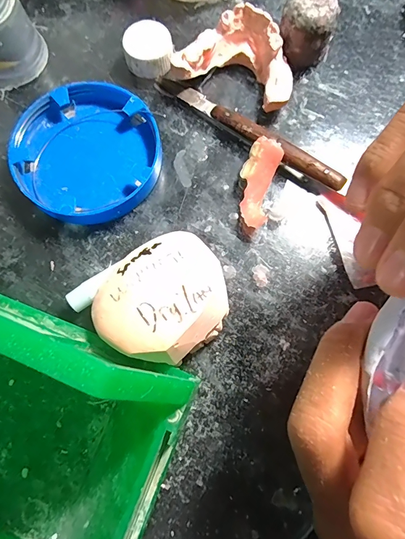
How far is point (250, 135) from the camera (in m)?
0.195
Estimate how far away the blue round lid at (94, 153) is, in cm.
19.7
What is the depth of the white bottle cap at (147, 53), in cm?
21.2
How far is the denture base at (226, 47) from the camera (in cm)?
20.3
